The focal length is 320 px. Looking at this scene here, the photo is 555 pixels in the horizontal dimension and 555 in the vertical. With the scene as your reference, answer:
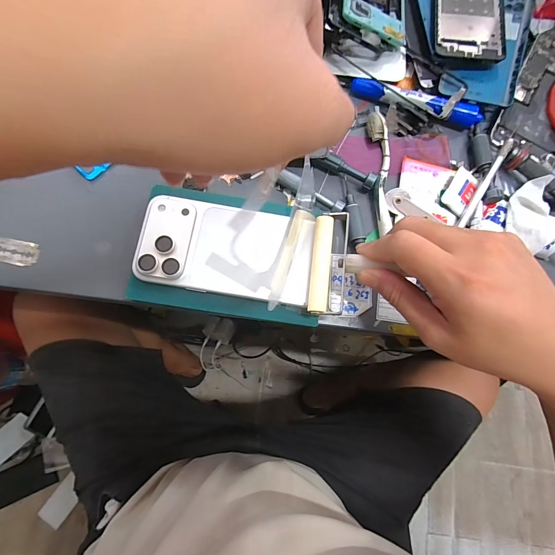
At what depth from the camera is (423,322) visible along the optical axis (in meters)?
0.218

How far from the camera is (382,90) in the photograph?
33.1 cm

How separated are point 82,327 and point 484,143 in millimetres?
588

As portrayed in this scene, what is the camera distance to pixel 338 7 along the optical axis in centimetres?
32.2

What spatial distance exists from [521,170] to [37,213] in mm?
476

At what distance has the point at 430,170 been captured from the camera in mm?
324

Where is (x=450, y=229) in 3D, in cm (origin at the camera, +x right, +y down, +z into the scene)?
(11.5, -3.2, 21.2)

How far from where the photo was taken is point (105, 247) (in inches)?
11.53

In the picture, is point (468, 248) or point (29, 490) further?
point (29, 490)

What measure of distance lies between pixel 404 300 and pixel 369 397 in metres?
0.373

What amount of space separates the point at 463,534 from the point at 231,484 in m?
0.971

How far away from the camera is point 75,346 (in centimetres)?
46.6

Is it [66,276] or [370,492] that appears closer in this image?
[66,276]

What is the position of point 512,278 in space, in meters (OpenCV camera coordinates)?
(0.137, 0.001, 0.185)

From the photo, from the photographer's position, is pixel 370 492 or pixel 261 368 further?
pixel 261 368

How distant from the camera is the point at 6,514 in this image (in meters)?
0.863

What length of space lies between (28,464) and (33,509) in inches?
4.55

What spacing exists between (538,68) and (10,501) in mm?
1408

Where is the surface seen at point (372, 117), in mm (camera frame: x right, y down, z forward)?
(98, -164, 325)

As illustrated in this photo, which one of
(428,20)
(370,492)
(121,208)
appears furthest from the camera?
(370,492)

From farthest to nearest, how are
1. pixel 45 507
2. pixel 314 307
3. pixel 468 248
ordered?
pixel 45 507 → pixel 314 307 → pixel 468 248

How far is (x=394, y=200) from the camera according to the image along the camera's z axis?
312 millimetres

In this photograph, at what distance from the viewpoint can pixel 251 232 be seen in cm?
28.6
